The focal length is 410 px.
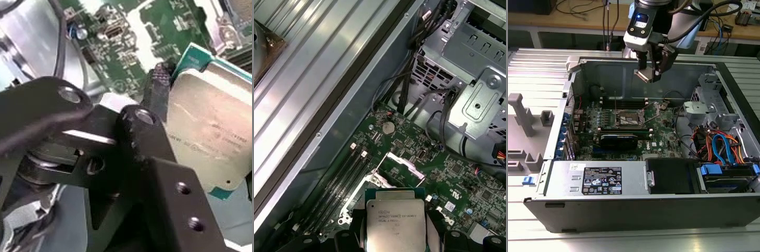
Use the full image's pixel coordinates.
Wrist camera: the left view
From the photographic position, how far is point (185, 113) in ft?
0.50

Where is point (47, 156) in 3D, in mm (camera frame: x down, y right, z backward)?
(8, -20, -113)

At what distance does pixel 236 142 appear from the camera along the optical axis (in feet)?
0.49

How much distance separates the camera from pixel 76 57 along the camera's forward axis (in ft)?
1.13

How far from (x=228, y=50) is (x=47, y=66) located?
0.15 m

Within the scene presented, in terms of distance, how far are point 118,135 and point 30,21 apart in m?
0.24

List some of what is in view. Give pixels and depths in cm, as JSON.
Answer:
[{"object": "cpu", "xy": [222, 131], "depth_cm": 14.9}]

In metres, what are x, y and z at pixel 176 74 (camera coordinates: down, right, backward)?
(-0.019, 0.019, -0.154)

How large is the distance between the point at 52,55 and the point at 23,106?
256mm

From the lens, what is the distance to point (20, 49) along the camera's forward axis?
35.0cm

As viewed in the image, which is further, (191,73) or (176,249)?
(191,73)

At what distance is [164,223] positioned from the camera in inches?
3.04

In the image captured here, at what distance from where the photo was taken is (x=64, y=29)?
296mm

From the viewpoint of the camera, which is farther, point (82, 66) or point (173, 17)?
point (82, 66)

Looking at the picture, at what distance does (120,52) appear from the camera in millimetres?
323

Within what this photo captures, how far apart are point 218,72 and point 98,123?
0.05m

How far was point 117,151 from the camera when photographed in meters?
0.12

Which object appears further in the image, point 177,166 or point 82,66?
point 82,66
